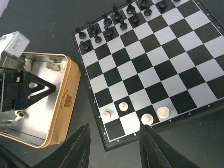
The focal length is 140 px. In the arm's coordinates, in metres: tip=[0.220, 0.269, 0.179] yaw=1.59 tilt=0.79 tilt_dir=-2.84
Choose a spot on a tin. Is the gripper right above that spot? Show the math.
Tin: pixel (64, 105)
Going straight down, the gripper lands at: (138, 128)
Gap right in the image ≈ -0.142 m
Gap up in the image ≈ 0.044 m
Image right, in the arm's axes = (cos(yaw), sin(yaw)) = (cos(1.59), sin(1.59)) = (-0.019, 1.000)
Image up, in the arm's axes = (-sin(yaw), cos(yaw)) = (-1.000, -0.019)
Move = gap right × image right + gap up × image up = -0.142 × (-0.019, 1.000) + 0.044 × (-1.000, -0.019) = (-0.041, -0.143) m
New position = tip + move = (0.220, 0.269) + (-0.041, -0.143) = (0.179, 0.126) m
Length of the move = √((-0.041)² + (-0.143)²) = 0.149 m
Lined up (within 0.02 m)? 0.149 ≥ 0.02, so no
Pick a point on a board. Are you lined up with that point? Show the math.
Board: pixel (157, 66)
Going straight down, the gripper lands at: (138, 128)
Gap right in the image ≈ 0.041 m
Gap up in the image ≈ 0.109 m
Image right, in the arm's axes = (cos(yaw), sin(yaw)) = (cos(1.59), sin(1.59)) = (-0.019, 1.000)
Image up, in the arm's axes = (-sin(yaw), cos(yaw)) = (-1.000, -0.019)
Move = gap right × image right + gap up × image up = 0.041 × (-0.019, 1.000) + 0.109 × (-1.000, -0.019) = (-0.110, 0.039) m
New position = tip + move = (0.220, 0.269) + (-0.110, 0.039) = (0.110, 0.308) m
Length of the move = √((-0.110)² + 0.039²) = 0.117 m
Lined up (within 0.02 m)? 0.117 ≥ 0.02, so no
